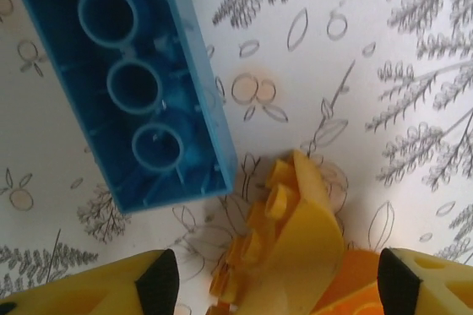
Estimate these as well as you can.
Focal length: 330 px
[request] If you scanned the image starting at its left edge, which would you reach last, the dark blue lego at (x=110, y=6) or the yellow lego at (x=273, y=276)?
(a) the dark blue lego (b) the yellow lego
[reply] (b) the yellow lego
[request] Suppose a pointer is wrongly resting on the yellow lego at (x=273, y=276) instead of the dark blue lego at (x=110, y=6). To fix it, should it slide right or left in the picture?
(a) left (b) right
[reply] (a) left
